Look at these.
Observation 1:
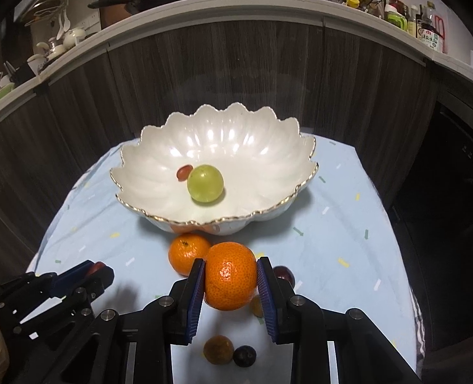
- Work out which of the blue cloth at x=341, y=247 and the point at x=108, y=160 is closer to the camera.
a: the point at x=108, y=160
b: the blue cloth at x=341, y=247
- b
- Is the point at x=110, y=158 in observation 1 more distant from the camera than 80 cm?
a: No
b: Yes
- a
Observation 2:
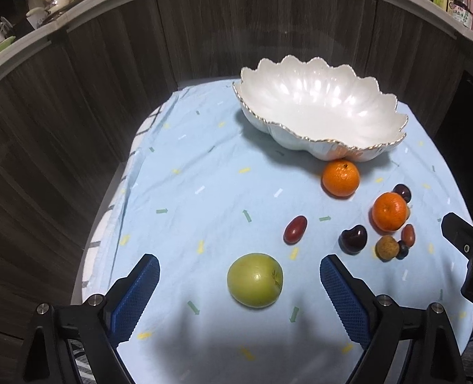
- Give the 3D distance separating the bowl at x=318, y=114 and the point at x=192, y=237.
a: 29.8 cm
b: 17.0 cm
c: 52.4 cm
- a
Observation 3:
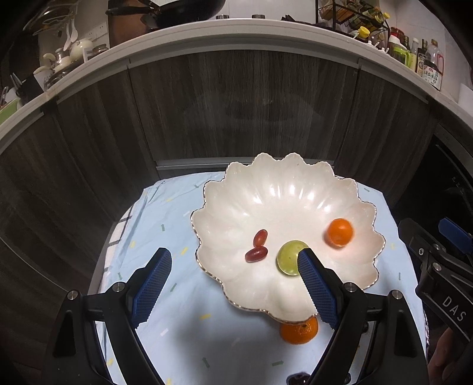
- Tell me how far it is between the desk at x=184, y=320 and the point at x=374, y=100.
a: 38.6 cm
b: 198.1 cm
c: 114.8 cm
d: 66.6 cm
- d
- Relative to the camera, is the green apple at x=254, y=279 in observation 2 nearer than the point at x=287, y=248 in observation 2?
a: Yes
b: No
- a
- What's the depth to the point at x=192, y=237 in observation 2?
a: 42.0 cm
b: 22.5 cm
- b
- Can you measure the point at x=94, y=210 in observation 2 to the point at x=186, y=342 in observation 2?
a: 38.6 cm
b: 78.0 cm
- b
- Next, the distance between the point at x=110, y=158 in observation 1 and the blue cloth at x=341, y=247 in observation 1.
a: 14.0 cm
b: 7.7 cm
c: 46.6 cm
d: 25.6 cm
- c
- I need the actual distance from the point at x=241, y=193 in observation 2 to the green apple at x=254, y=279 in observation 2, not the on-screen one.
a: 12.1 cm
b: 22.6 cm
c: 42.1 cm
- a
